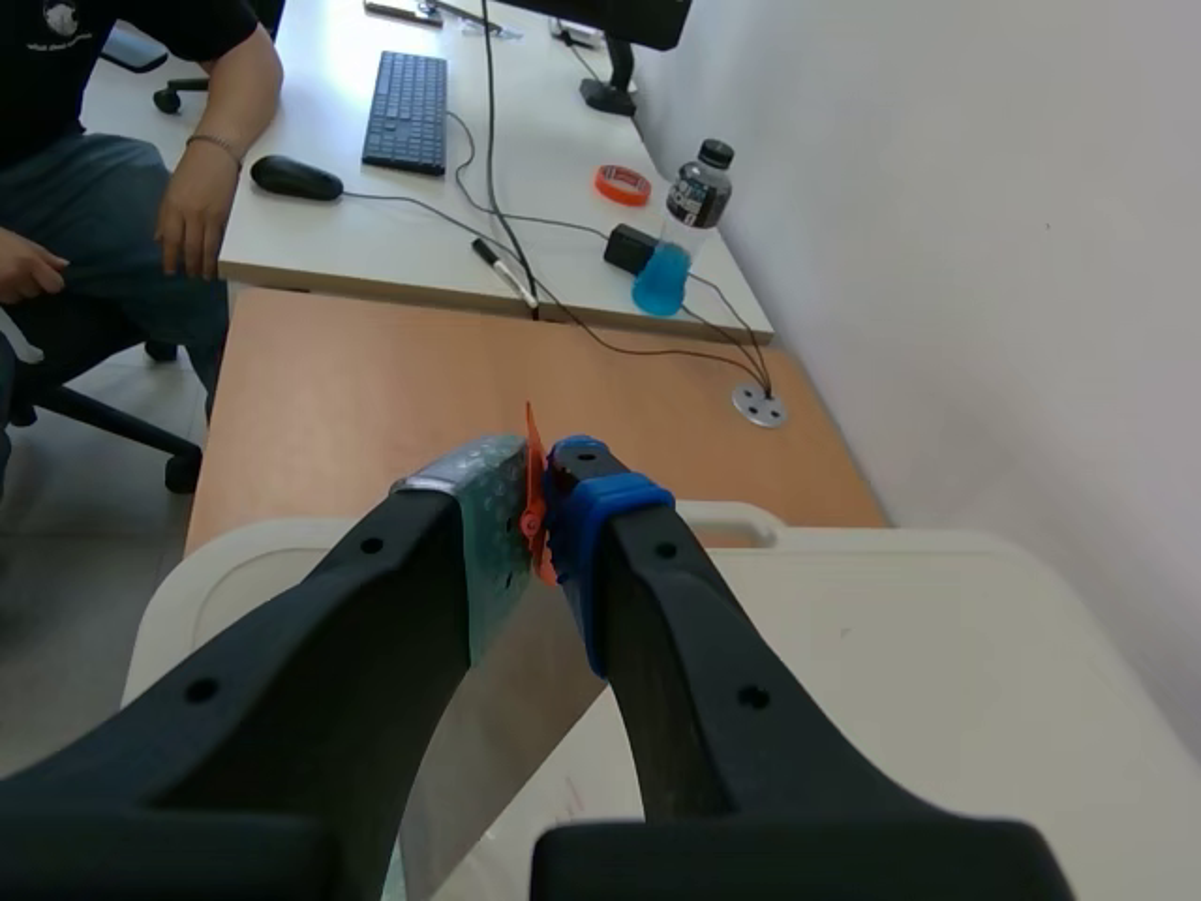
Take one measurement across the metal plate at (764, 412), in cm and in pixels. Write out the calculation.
Physical size ≈ 7.2 cm
Opposite edges: (734, 391), (786, 422)
Size in pixels = √((786 − 734)² + (422 − 391)²) = 61 px
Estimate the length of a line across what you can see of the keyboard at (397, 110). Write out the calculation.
Physical size ≈ 10.9 cm
Opposite edges: (371, 107), (446, 118)
Size in pixels = √((446 − 371)² + (118 − 107)²) = 76 px
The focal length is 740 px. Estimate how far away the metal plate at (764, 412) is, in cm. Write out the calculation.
Distance = focal length × physical size ÷ size in pixels = 740 × 7.2 ÷ 61 = 87.3 cm
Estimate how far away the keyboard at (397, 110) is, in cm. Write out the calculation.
Distance = focal length × physical size ÷ size in pixels = 740 × 10.9 ÷ 76 = 106.1 cm
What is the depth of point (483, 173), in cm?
106.5
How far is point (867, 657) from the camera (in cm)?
39.3
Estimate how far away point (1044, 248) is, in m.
0.66
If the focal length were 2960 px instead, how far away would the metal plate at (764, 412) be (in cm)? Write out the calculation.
Distance = focal length × physical size ÷ size in pixels = 2960 × 7.2 ÷ 61 = 349.4 cm
